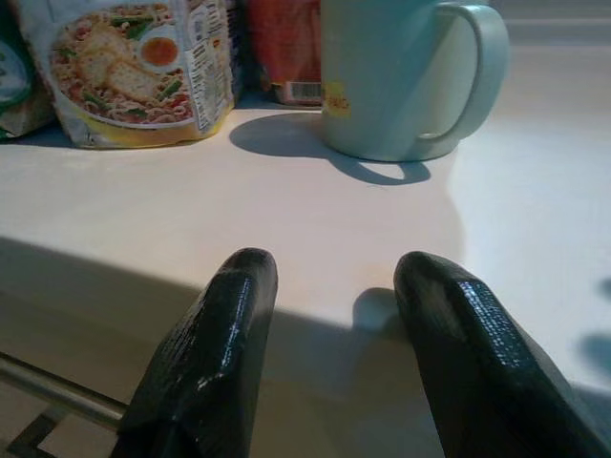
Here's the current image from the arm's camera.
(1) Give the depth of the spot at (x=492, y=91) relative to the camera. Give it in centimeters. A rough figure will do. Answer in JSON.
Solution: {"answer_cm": 15}
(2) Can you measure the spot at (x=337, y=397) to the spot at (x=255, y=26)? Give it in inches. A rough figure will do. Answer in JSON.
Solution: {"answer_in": 10}
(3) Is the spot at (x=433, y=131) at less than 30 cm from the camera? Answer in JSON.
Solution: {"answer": true}
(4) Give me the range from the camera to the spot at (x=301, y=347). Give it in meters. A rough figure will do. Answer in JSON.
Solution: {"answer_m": 0.12}
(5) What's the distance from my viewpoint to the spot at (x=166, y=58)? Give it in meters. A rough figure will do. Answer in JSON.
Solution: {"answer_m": 0.20}
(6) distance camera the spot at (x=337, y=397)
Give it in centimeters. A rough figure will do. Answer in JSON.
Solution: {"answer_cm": 12}
